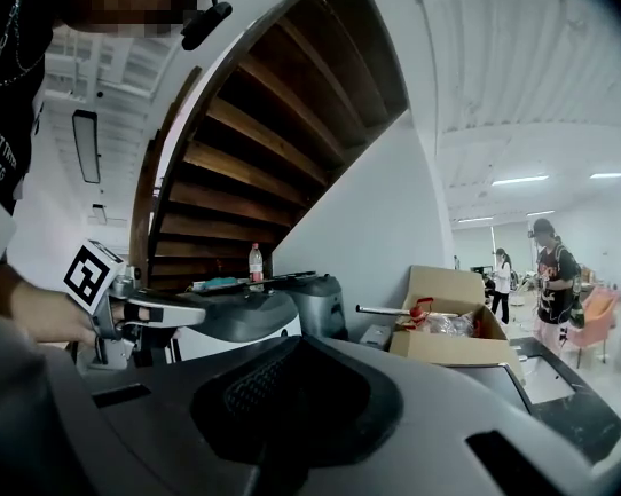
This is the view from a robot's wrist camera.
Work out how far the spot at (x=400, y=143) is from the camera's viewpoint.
The depth is 1.340 metres.
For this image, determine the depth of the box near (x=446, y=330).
0.641 metres or so.
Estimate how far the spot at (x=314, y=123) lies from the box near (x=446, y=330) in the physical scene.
Best guess: 1.458 metres.
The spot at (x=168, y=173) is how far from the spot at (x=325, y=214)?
~1.325 metres
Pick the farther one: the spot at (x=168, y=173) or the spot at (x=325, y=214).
The spot at (x=325, y=214), it's more distant.
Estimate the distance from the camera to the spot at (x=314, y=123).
Close to 1.051 metres.
